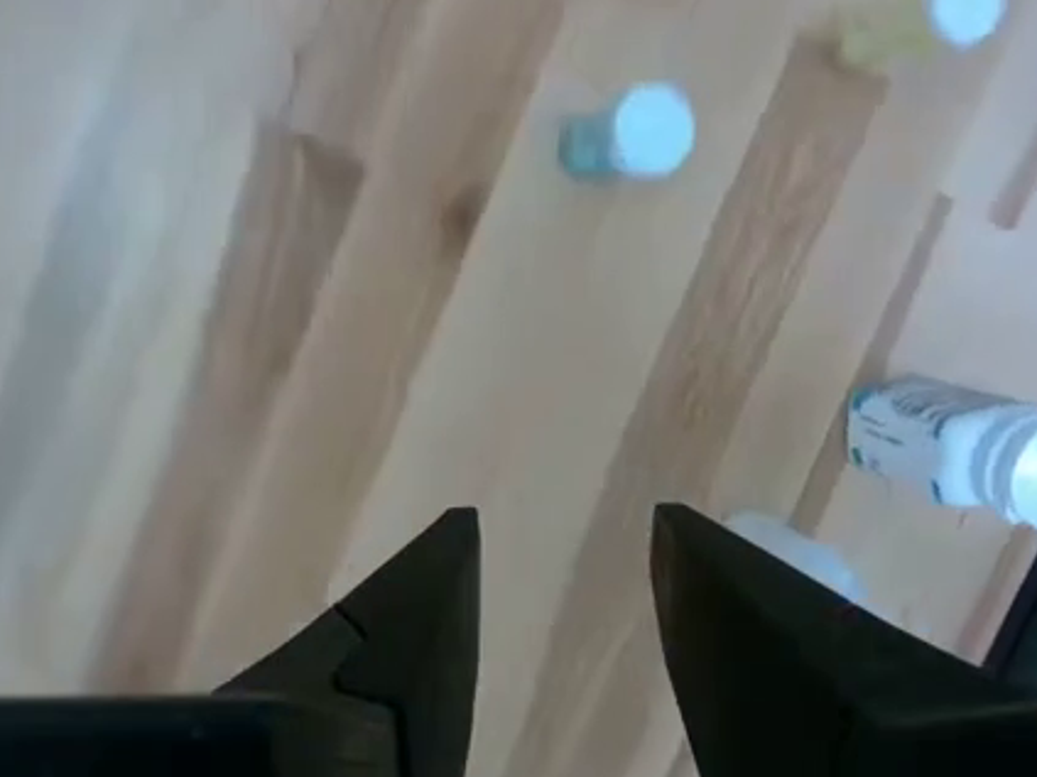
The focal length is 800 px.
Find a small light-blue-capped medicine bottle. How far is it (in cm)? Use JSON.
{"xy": [623, 140], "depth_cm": 23.7}
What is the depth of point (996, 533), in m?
0.380
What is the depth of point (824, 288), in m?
0.332
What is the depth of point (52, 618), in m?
0.288
